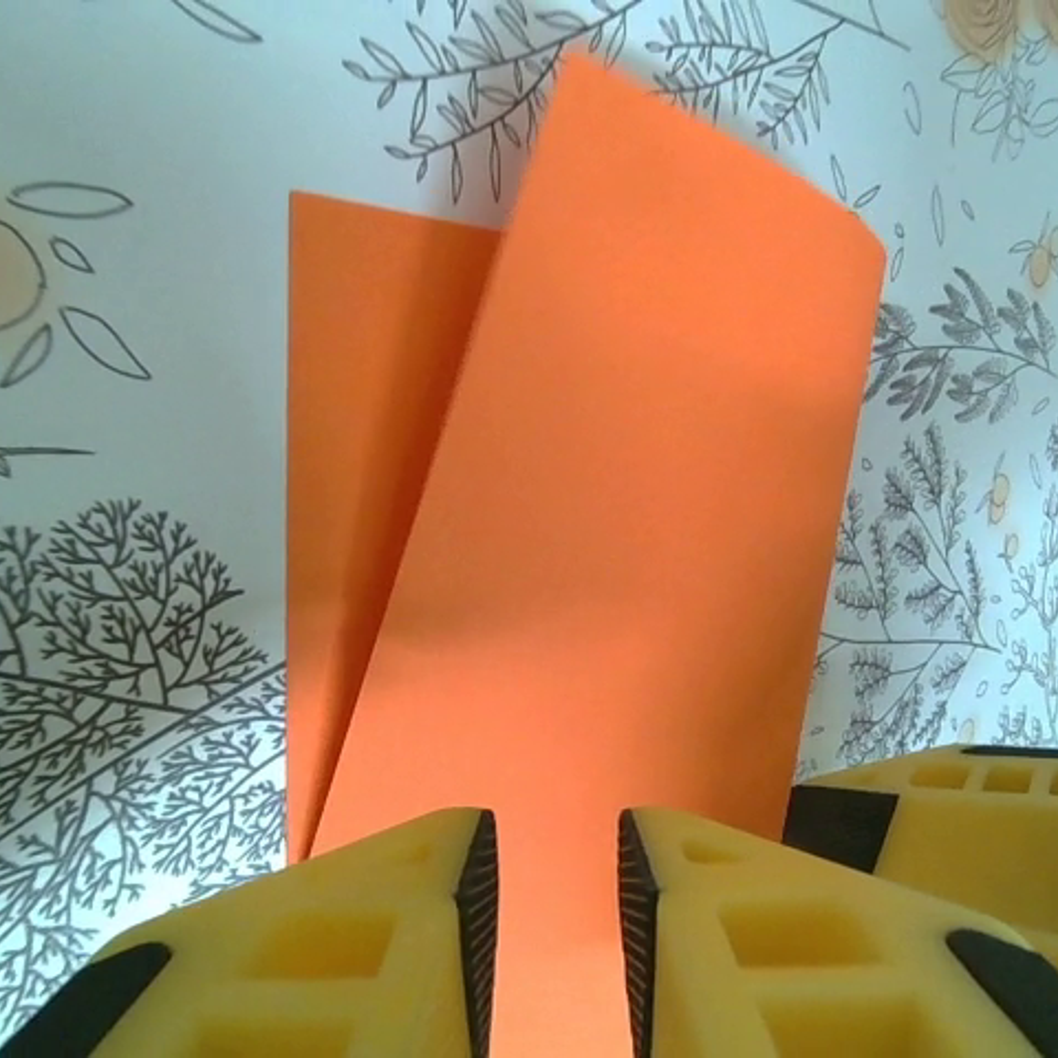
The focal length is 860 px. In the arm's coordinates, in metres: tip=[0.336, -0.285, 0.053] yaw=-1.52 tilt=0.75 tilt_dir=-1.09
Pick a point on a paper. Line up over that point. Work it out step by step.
Paper: at (600, 554)
Where the gripper would land: (395, 745)
Offset right in the picture ≈ 0.035 m
Offset up in the picture ≈ 0.023 m
Picture right, in the arm's axes = (cos(yaw), sin(yaw)) = (cos(-1.52), sin(-1.52)) = (0.051, -0.999)
Picture up, in the arm's axes = (-sin(yaw), cos(yaw)) = (0.999, 0.051)
Move = offset right × picture right + offset up × picture up = 0.035 × (0.051, -0.999) + 0.023 × (0.999, 0.051) = (0.025, -0.034) m
Target = tip + move = (0.336, -0.285) + (0.025, -0.034) = (0.361, -0.319) m
Distance to move = √(0.025² + (-0.034)²) = 0.042 m
Lined up already (within 0.02 m)? 0.042 ≥ 0.02, so no
